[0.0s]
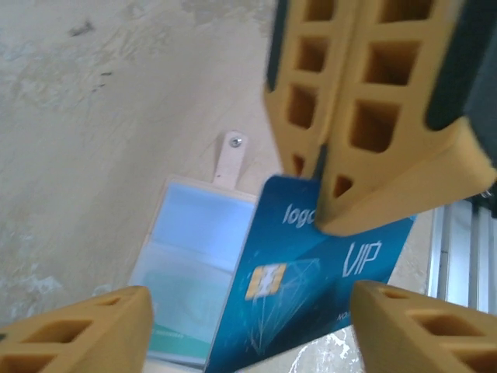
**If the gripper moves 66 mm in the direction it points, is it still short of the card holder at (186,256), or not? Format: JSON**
{"answer": true}

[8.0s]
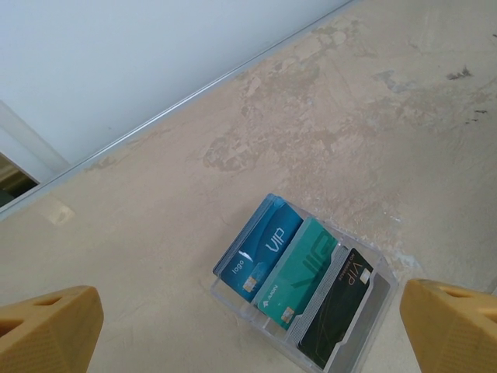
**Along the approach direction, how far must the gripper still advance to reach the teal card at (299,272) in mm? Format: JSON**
{"answer_mm": 120}

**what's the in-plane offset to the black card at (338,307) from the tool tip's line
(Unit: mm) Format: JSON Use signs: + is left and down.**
{"left_mm": -69, "down_mm": 112}

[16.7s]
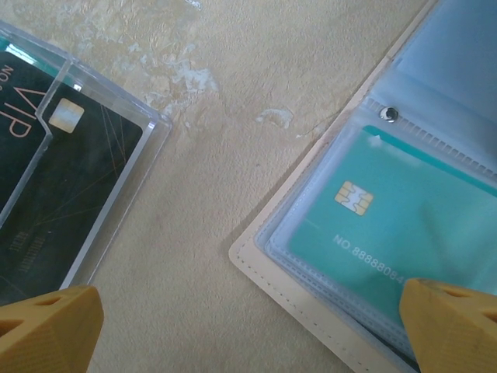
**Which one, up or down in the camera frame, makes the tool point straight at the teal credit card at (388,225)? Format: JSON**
{"answer": "up"}

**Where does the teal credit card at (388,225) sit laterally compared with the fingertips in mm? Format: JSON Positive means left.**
{"left_mm": -49}

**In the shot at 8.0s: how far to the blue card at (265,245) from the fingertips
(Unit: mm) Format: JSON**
{"answer_mm": 162}

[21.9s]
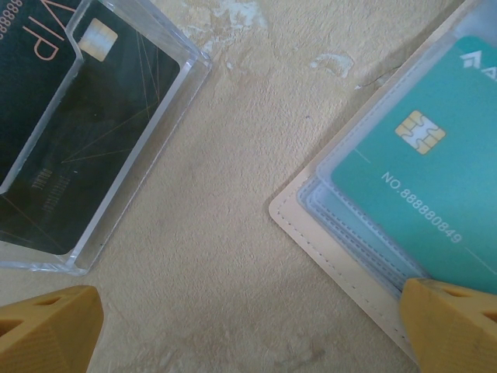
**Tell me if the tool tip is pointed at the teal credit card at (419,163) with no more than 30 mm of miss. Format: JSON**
{"answer": false}

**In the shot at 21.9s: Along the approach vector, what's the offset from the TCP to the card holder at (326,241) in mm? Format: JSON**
{"answer_mm": 18}

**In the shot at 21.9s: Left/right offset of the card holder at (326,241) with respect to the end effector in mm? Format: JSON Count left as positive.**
{"left_mm": -28}

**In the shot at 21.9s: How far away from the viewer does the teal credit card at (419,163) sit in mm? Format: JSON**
{"answer_mm": 92}

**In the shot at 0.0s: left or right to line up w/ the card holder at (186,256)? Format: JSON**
{"answer": "left"}

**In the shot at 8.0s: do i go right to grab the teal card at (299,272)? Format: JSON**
{"answer": true}

